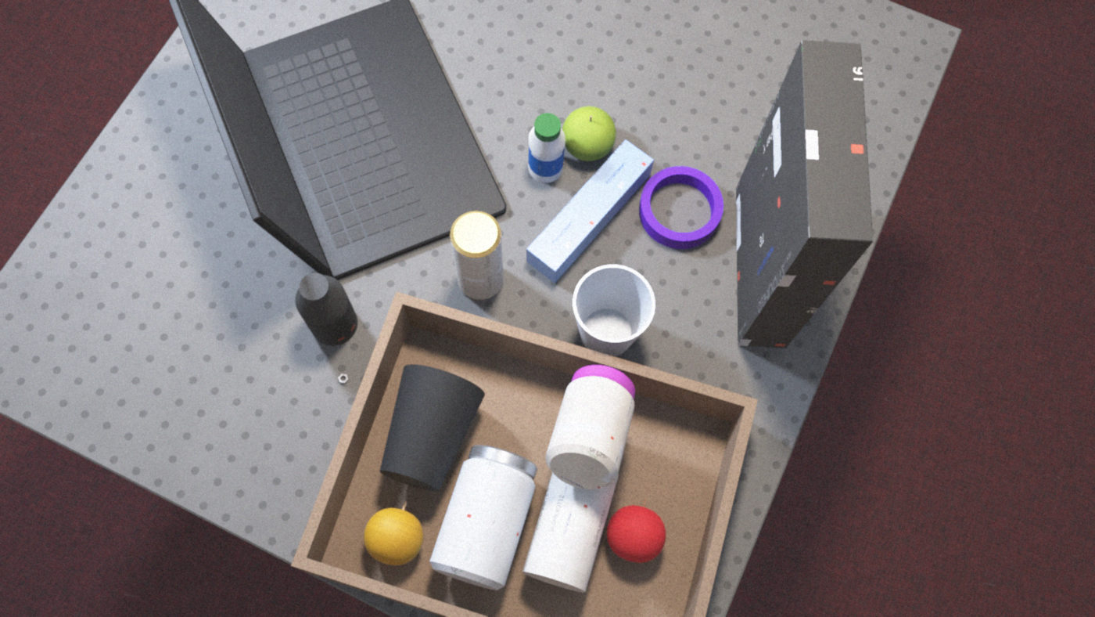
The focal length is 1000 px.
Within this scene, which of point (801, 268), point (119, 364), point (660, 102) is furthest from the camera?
point (660, 102)

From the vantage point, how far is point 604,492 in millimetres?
1027

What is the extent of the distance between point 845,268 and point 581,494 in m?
0.342

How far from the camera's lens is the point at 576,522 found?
1.006 m

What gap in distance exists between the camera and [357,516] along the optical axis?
1069 mm

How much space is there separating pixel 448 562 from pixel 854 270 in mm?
579

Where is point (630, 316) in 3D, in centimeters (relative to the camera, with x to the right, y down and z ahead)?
(9.4, 0.9, 113.7)

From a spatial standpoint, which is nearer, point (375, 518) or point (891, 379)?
point (375, 518)

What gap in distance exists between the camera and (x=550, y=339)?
41.92 inches

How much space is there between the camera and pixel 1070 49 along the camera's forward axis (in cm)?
221.6

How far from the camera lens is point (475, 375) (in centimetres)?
112.4

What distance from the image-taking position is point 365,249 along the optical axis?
116.3 cm

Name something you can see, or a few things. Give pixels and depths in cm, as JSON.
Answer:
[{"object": "bottle", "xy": [326, 309], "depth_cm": 105.0}, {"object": "cup", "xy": [428, 425], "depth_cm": 101.8}]

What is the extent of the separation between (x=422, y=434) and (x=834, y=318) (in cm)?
49.4

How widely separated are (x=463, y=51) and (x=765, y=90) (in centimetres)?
38.4

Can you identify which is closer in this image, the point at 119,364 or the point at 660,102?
the point at 119,364

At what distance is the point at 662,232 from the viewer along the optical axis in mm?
1165

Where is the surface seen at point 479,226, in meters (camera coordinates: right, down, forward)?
(-0.070, -0.085, 1.043)
